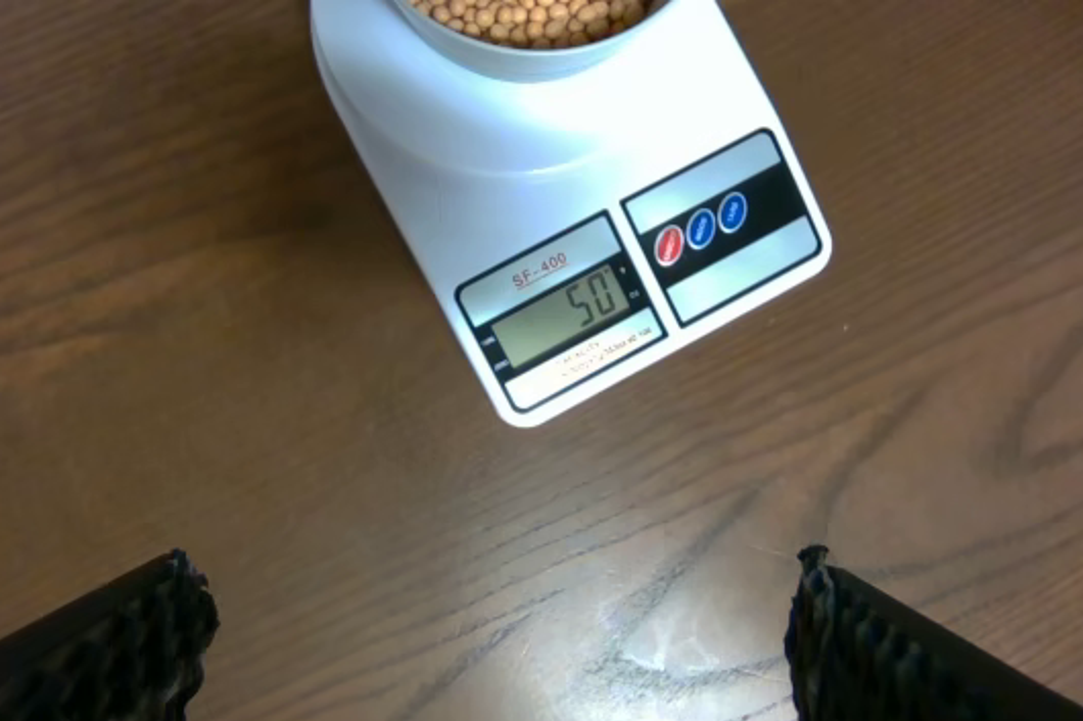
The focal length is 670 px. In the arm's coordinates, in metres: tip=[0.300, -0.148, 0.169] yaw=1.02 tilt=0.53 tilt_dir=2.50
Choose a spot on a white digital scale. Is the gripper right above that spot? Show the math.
White digital scale: at (593, 184)
Spot straight below the gripper: (480, 481)
Error right in the picture ~ 0.042 m
Error up in the picture ~ 0.116 m
Picture right, in the arm's axes = (cos(yaw), sin(yaw)) = (cos(1.02), sin(1.02)) = (0.523, 0.852)
Picture up, in the arm's axes = (-sin(yaw), cos(yaw)) = (-0.852, 0.523)
Move = error right * picture right + error up * picture up = 0.042 * (0.523, 0.852) + 0.116 * (-0.852, 0.523) = (-0.077, 0.096) m
Target = tip + move = (0.300, -0.148) + (-0.077, 0.096) = (0.223, -0.052) m
Distance to move = sqrt((-0.077)**2 + 0.096**2) = 0.123 m
Lined up (within 0.02 m)? 0.123 >= 0.02, so no
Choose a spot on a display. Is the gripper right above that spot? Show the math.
Display: at (589, 299)
Spot straight below the gripper: (480, 481)
Error right in the picture ~ 0.041 m
Error up in the picture ~ 0.072 m
Picture right, in the arm's axes = (cos(yaw), sin(yaw)) = (cos(1.02), sin(1.02)) = (0.523, 0.852)
Picture up, in the arm's axes = (-sin(yaw), cos(yaw)) = (-0.852, 0.523)
Move = error right * picture right + error up * picture up = 0.041 * (0.523, 0.852) + 0.072 * (-0.852, 0.523) = (-0.040, 0.073) m
Target = tip + move = (0.300, -0.148) + (-0.040, 0.073) = (0.260, -0.075) m
Distance to move = sqrt((-0.040)**2 + 0.073**2) = 0.083 m
Lined up (within 0.02 m)? 0.083 >= 0.02, so no
